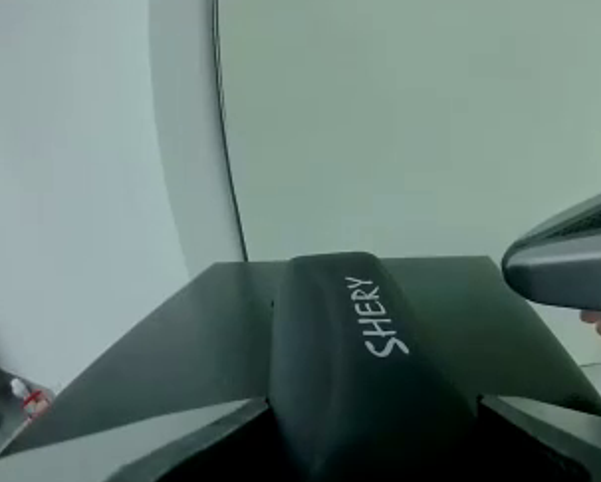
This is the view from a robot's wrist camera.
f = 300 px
<question>depth of pixel column 486, row 266
Options: 20.5 inches | 12.2 inches</question>
<answer>12.2 inches</answer>
<question>How far does the camera sit from pixel column 209, row 185?
Options: 27.5 inches | 16.8 inches | 10.2 inches | 6.2 inches</question>
<answer>27.5 inches</answer>
<question>Pixel column 542, row 44 — depth?
Options: 10.9 inches | 18.5 inches</question>
<answer>18.5 inches</answer>
<question>the depth at pixel column 102, row 256?
Options: 14.2 inches | 39.4 inches | 19.9 inches | 28.0 inches</question>
<answer>28.0 inches</answer>
<question>Compute the depth of pixel column 570, row 28 in camera coordinates.
Options: 11.4 inches | 25.4 inches | 17.0 inches | 37.9 inches</question>
<answer>17.0 inches</answer>
<question>how far apart pixel column 570, row 28 and pixel column 102, row 256
Options: 49.1 inches | 23.9 inches</question>
<answer>49.1 inches</answer>
<question>So how far away from us is pixel column 580, row 24 in this picture?
Options: 24.9 inches | 16.5 inches</question>
<answer>16.5 inches</answer>
